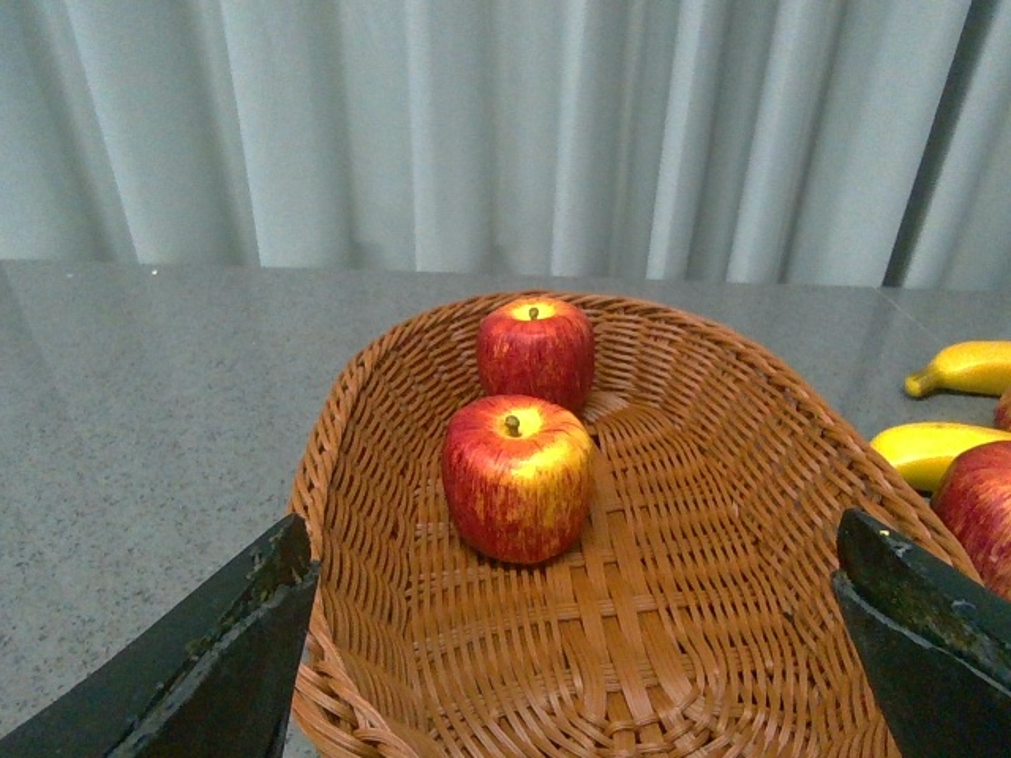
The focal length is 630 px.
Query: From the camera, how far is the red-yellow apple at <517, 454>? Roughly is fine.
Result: 258 millimetres or so.
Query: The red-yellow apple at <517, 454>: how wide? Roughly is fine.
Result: 64 millimetres, roughly.
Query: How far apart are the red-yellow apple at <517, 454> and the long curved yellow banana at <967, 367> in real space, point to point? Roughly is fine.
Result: approx 365 millimetres
